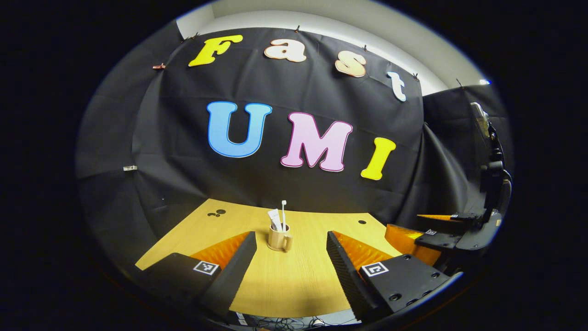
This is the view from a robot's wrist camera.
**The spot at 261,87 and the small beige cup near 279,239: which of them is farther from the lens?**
spot at 261,87

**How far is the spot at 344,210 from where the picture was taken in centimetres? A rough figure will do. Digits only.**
88

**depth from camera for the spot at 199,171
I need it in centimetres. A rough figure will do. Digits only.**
70

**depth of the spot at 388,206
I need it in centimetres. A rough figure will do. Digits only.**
90

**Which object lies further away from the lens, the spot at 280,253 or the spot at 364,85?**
spot at 364,85

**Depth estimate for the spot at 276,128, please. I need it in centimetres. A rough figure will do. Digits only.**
70

